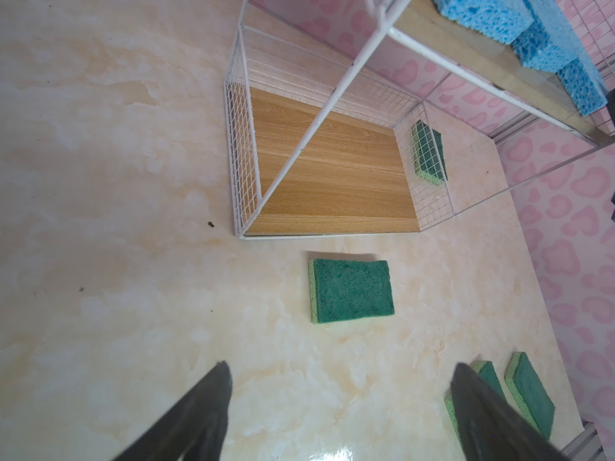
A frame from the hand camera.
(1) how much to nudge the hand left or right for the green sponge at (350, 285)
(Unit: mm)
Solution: Seen from the wrist camera, the green sponge at (350, 285) is offset from the fingertips by 11 mm right.
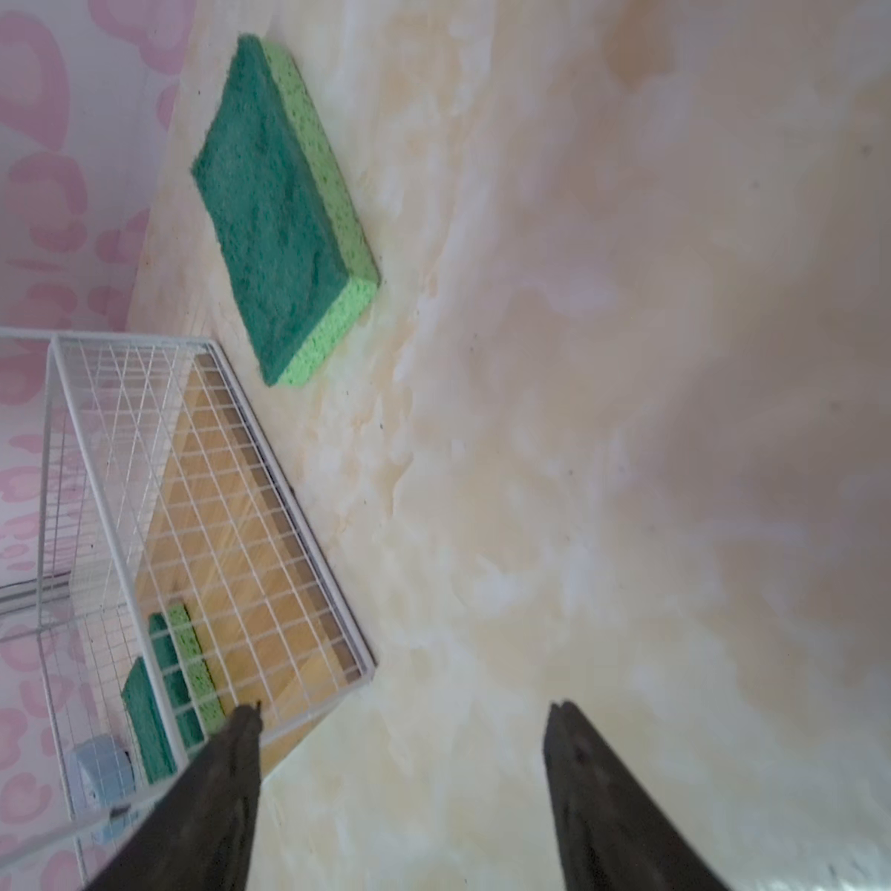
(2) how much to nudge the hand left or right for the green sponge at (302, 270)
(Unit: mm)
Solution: Seen from the wrist camera, the green sponge at (302, 270) is offset from the fingertips by 39 mm left.
